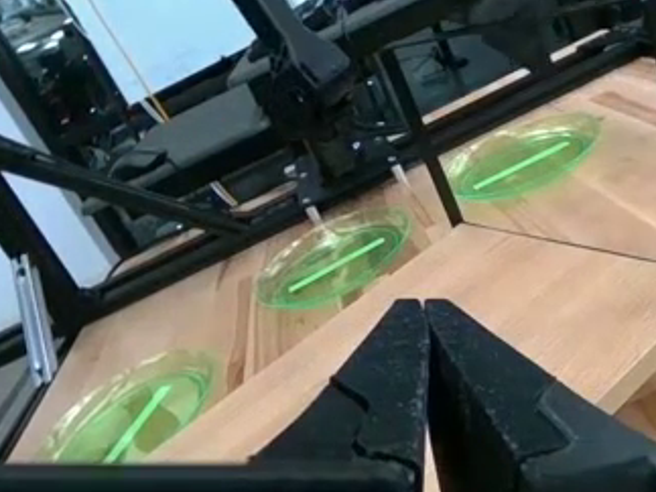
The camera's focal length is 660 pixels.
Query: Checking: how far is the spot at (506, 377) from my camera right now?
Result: Its depth is about 7.6 centimeters.
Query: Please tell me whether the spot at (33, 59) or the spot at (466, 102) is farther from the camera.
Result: the spot at (33, 59)
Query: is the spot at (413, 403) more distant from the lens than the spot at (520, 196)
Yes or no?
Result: No
